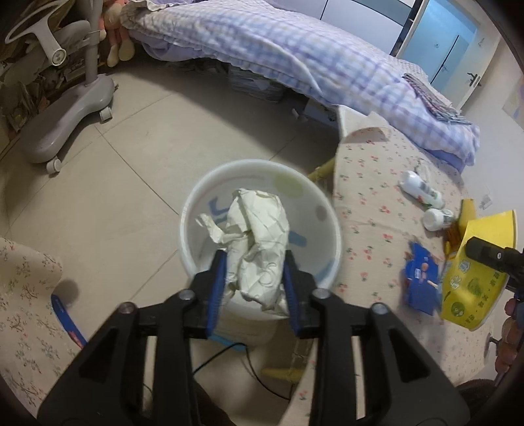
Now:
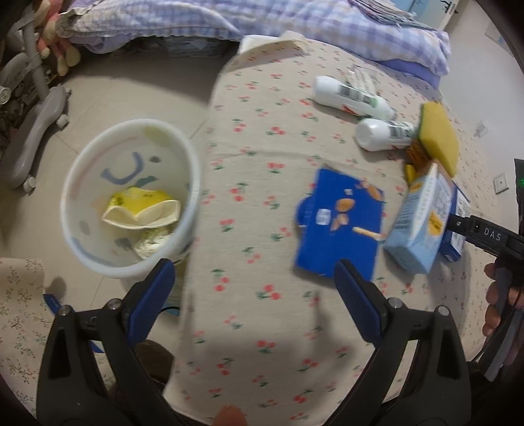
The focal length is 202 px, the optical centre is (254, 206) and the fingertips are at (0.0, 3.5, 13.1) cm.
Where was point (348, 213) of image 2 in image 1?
[426, 272]
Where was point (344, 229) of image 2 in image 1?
[425, 282]
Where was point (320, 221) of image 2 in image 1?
[416, 276]
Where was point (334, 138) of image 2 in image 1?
[412, 219]
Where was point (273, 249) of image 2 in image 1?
[389, 294]
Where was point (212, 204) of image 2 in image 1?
[354, 260]
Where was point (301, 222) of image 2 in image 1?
[408, 276]
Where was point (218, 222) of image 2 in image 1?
[359, 274]
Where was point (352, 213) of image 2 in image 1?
[427, 272]
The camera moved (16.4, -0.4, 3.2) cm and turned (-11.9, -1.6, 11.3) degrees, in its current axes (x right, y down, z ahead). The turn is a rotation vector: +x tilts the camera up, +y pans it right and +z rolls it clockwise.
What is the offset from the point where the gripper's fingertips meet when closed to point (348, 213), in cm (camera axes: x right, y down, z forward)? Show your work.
In image 1: (426, 272)
Lens distortion: too large to triangulate
Depth by eye ≈ 15.3 cm
Right of the camera ≈ 7.7 cm
Down from the camera ≈ 0.6 cm
Offset = (right, down, depth) − fingertips = (7.7, 0.6, 15.3) − (0.0, 3.5, 13.1) = (7.7, -2.9, 2.2) cm
If I closed now, would that point be between the fingertips? no
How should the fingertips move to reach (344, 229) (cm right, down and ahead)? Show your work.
In image 1: (425, 282)
Lens distortion: too large to triangulate
Depth by eye ≈ 14.9 cm
Right of the camera ≈ 7.2 cm
Down from the camera ≈ 1.8 cm
Offset = (right, down, depth) − fingertips = (7.2, 1.8, 14.9) − (0.0, 3.5, 13.1) = (7.2, -1.7, 1.8) cm
If I closed now, would that point be between the fingertips? no
